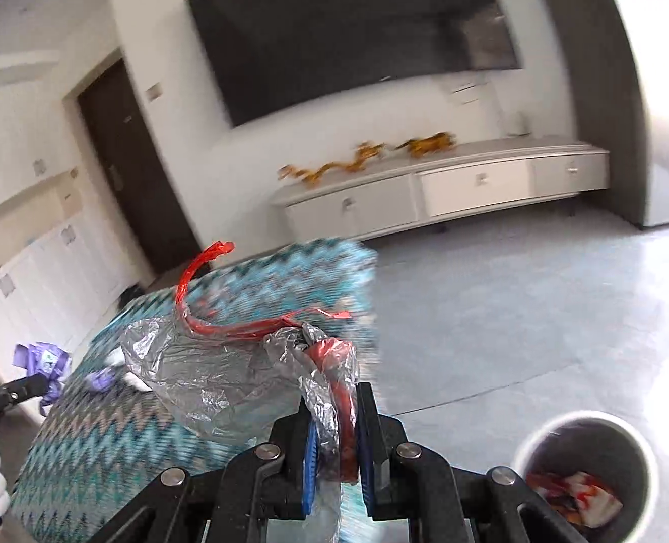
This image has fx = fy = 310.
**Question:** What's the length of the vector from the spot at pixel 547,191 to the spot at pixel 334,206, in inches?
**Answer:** 43.9 in.

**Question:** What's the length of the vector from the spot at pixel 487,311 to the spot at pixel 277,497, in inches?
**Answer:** 41.6 in.

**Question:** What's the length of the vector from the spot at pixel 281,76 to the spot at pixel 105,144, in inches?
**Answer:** 74.0 in.

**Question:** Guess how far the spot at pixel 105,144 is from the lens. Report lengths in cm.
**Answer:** 200.1 cm.

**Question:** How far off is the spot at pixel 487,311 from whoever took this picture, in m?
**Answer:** 0.963 m.

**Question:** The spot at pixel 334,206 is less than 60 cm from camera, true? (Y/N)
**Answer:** N.

